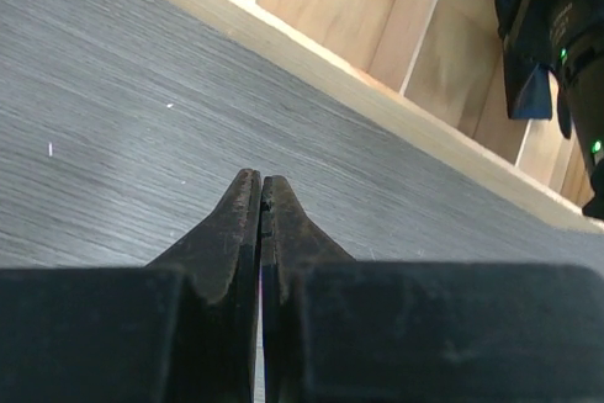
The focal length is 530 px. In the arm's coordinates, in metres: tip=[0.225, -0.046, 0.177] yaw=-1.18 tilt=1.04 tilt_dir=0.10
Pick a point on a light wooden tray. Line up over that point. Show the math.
Light wooden tray: at (388, 24)
Where the gripper would land: (133, 180)
Offset right in the picture: about 0.170 m
Offset up in the picture: about 0.108 m
Picture right, in the arm's axes = (cos(yaw), sin(yaw)) = (cos(-1.18), sin(-1.18)) = (0.381, -0.925)
Picture up, in the arm's axes = (-sin(yaw), cos(yaw)) = (0.925, 0.381)
Move = offset right * picture right + offset up * picture up = 0.170 * (0.381, -0.925) + 0.108 * (0.925, 0.381) = (0.165, -0.116) m
Target = tip + move = (0.225, -0.046) + (0.165, -0.116) = (0.390, -0.162) m
Distance to move = sqrt(0.165^2 + (-0.116)^2) = 0.202 m
Lined up before moving (within 0.02 m)? 0.202 >= 0.02, so no
